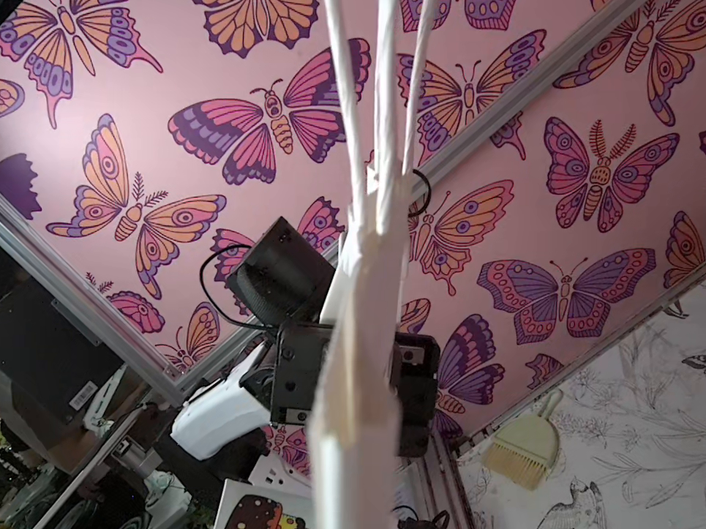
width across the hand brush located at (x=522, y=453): 9 cm
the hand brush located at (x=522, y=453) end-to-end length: 16 cm
